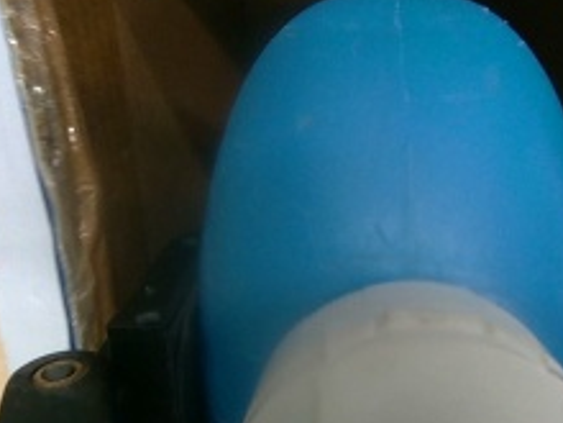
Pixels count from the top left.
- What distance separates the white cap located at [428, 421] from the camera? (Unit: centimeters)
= 5.0
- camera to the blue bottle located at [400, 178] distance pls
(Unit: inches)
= 2.7
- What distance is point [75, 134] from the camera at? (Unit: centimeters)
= 8.5
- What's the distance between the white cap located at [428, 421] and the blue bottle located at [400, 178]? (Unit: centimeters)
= 3.0
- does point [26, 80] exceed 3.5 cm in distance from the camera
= Yes
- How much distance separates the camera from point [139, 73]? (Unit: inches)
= 4.4
